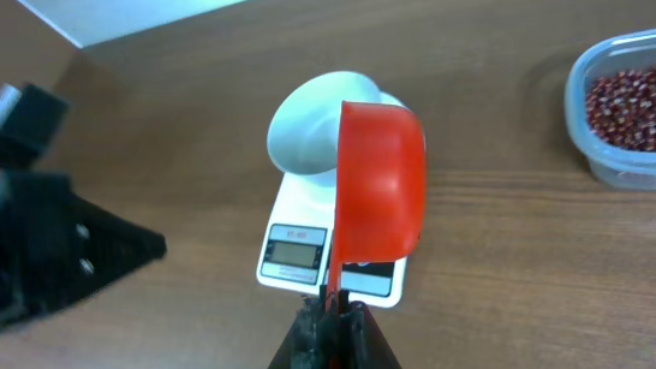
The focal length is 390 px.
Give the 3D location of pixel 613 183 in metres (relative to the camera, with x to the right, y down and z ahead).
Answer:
(0.230, -0.001, 0.304)

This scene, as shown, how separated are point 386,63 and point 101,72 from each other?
0.678m

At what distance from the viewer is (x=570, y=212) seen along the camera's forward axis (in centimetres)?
31.7

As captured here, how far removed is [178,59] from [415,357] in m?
0.659

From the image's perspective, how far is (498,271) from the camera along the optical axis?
32.1 cm

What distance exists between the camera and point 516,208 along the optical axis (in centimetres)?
33.8

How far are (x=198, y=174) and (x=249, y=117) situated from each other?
0.351ft

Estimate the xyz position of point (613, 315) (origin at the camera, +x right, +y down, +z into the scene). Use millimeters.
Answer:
(206, 94, 273)

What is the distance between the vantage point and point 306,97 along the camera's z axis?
0.411 meters

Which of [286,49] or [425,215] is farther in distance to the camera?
[286,49]

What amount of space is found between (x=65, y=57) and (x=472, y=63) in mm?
976

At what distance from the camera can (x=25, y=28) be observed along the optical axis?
0.886 m

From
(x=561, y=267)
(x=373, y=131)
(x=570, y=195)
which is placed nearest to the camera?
(x=373, y=131)

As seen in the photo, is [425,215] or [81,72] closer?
[425,215]

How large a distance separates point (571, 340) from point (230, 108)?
504 mm

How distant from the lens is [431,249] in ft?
1.165

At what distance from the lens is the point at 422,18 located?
1.649ft

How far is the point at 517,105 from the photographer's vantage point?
38.4cm

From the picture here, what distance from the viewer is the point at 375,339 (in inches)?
2.84

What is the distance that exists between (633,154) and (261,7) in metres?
0.622

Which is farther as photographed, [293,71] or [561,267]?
[293,71]

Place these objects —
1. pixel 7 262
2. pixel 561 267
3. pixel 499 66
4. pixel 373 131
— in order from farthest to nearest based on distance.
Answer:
pixel 499 66, pixel 561 267, pixel 7 262, pixel 373 131

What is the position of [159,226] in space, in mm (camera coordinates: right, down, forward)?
(-227, 56, 533)
